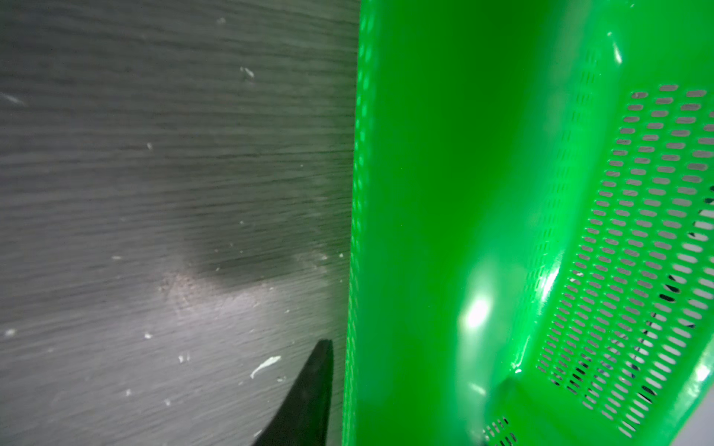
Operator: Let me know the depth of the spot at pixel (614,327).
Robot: Around 169 mm.
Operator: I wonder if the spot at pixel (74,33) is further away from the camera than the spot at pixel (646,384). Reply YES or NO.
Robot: NO.
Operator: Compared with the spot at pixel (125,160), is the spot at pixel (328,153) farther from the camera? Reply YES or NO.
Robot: YES.
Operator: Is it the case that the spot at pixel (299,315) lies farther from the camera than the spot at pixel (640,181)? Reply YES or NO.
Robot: NO.
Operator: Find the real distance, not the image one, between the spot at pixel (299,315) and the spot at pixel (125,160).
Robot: Around 93 mm.
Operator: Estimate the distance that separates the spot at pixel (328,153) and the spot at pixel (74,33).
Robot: Around 78 mm.
